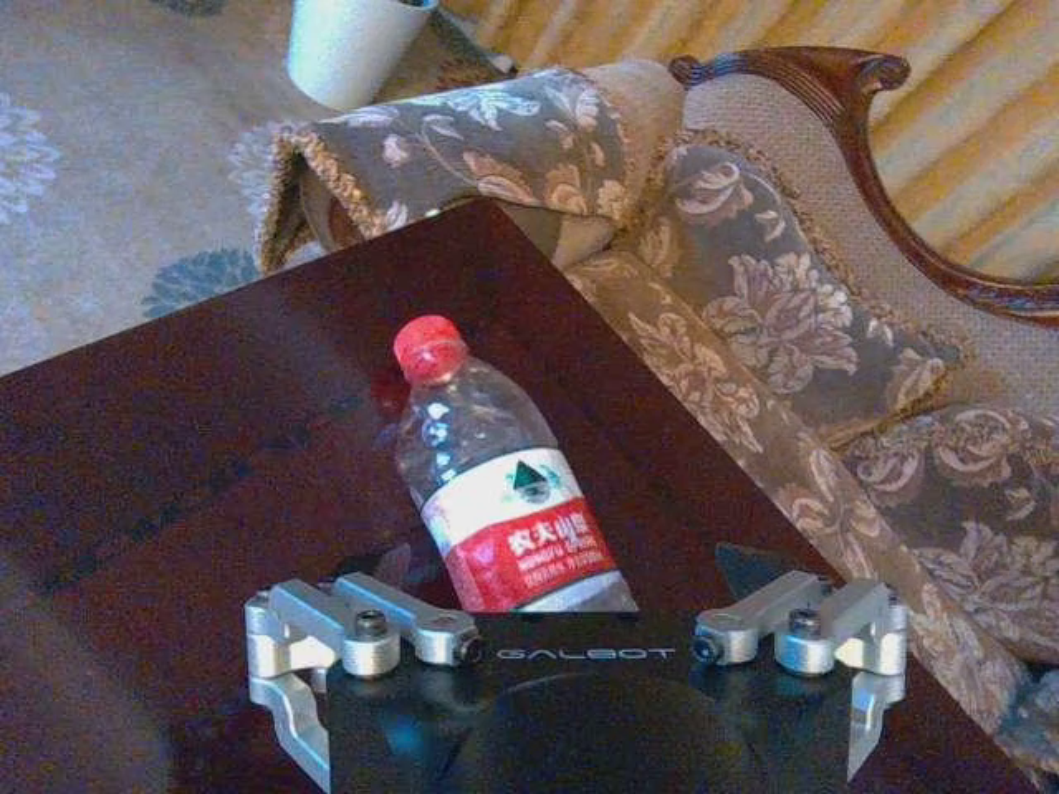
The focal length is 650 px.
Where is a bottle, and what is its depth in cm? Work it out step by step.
Position in the image: (493, 488)
Edges: (422, 514), (557, 448)
Size in the image = √((557 - 422)² + (514 - 448)²) = 150 px
Physical size ≈ 6.2 cm
Depth = focal length · physical size / size in the image = 650 · 6.2 / 150 = 26.9 cm
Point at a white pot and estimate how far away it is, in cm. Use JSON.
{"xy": [348, 42], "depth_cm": 156.9}
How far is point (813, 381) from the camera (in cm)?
126.1
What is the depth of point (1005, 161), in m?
1.616
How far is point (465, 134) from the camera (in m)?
0.855
